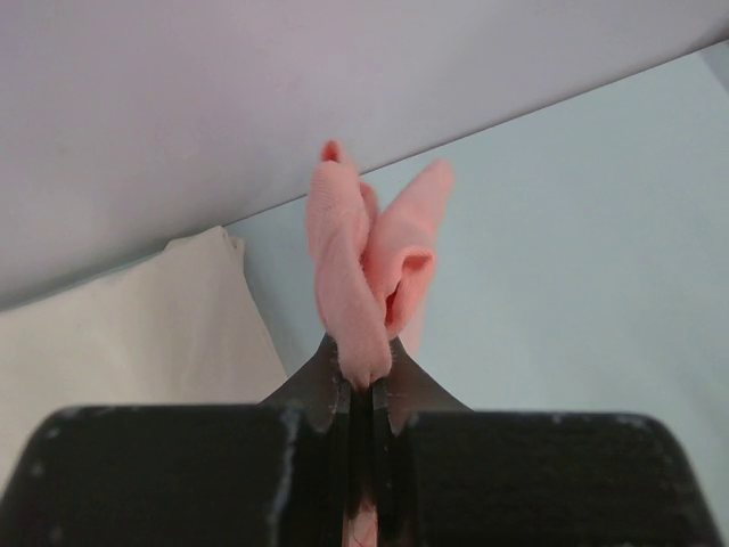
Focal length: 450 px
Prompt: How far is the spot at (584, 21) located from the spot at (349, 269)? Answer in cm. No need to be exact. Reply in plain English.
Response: Estimated: 40 centimeters.

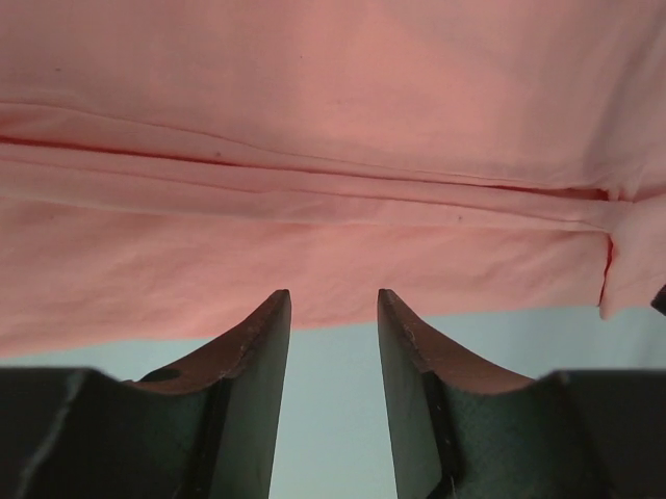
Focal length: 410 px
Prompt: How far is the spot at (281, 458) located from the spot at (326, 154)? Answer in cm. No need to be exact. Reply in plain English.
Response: Estimated: 20 centimeters.

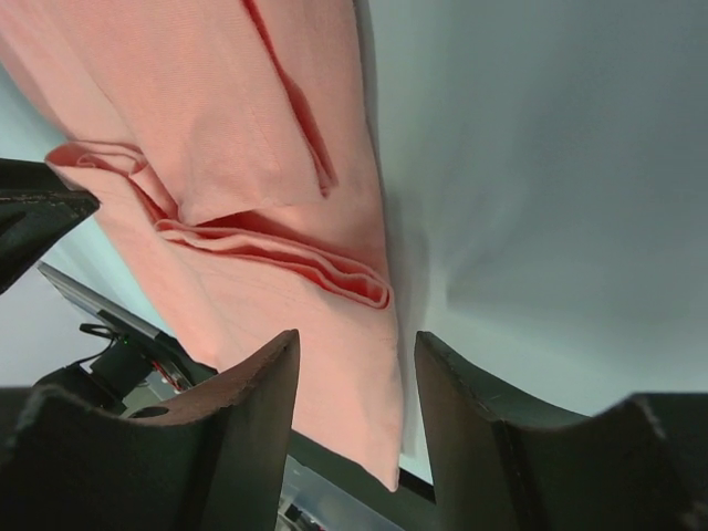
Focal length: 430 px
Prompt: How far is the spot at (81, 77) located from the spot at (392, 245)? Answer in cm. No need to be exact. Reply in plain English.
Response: Estimated: 17 centimeters.

